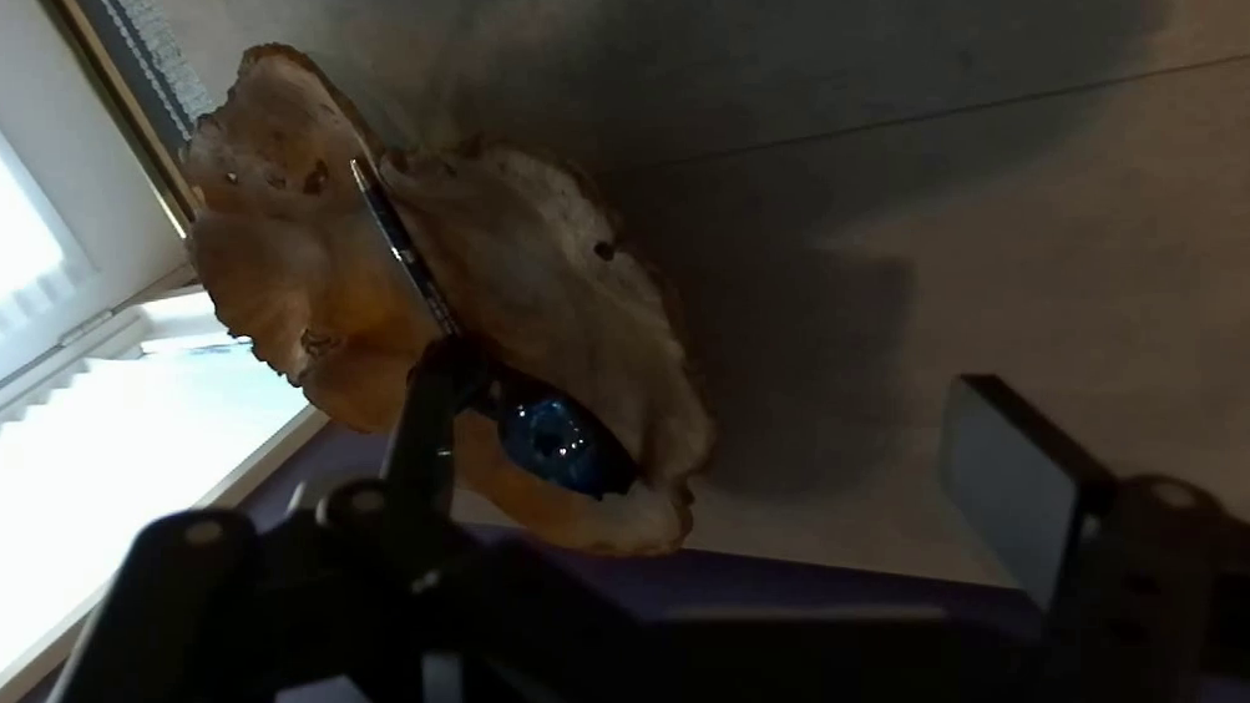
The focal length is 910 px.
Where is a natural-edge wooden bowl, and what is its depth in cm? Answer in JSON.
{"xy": [524, 301], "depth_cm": 45.0}
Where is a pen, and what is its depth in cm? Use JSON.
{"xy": [408, 248], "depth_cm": 45.2}
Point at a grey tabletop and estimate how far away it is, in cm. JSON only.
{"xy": [1072, 175], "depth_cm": 30.1}
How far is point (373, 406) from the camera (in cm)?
51.3
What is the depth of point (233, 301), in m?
0.52
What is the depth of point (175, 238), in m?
1.99
